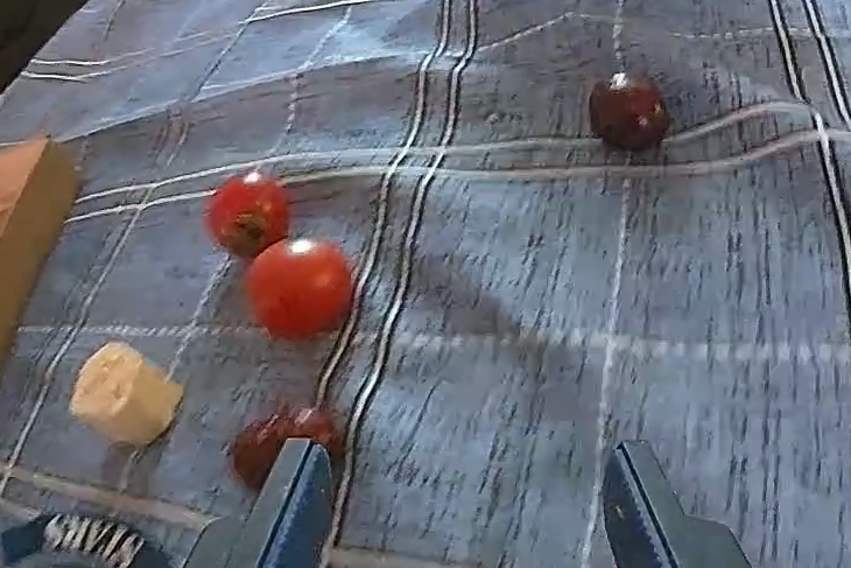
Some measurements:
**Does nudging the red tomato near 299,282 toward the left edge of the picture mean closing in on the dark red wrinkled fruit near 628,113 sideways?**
no

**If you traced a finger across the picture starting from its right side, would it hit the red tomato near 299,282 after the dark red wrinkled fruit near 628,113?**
yes

